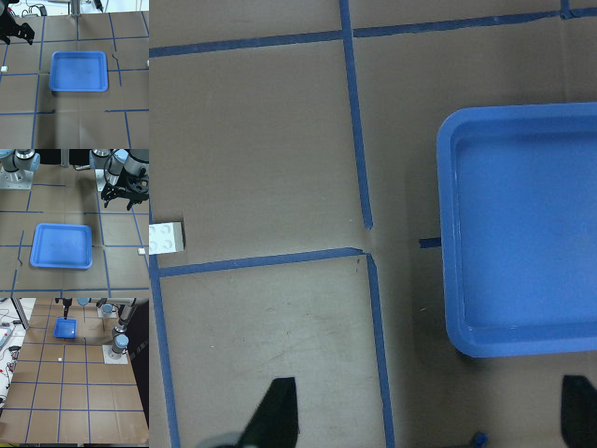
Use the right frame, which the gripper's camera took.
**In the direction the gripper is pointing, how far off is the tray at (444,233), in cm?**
approx. 29.9 cm

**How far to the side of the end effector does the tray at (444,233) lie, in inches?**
right by 1.4 in

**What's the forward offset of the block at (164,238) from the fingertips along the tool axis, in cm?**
approx. 31.8 cm

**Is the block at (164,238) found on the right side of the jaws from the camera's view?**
no

